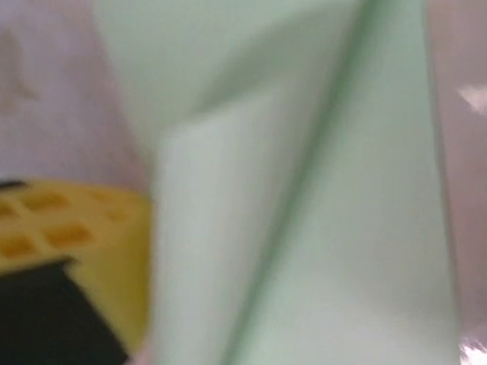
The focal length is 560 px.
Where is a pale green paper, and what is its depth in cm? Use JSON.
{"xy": [306, 331], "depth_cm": 13.5}
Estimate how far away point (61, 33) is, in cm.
16.7
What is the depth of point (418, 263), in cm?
10.9
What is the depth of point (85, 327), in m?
0.120
